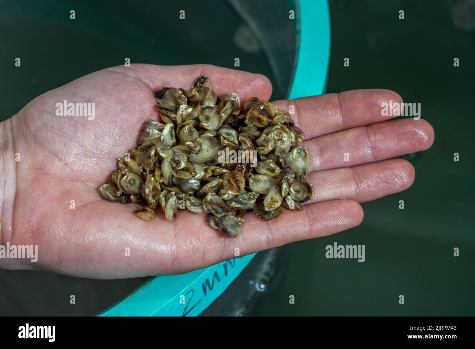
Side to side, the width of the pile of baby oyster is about 8.2 cm.
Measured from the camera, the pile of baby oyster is 26.7 cm away.
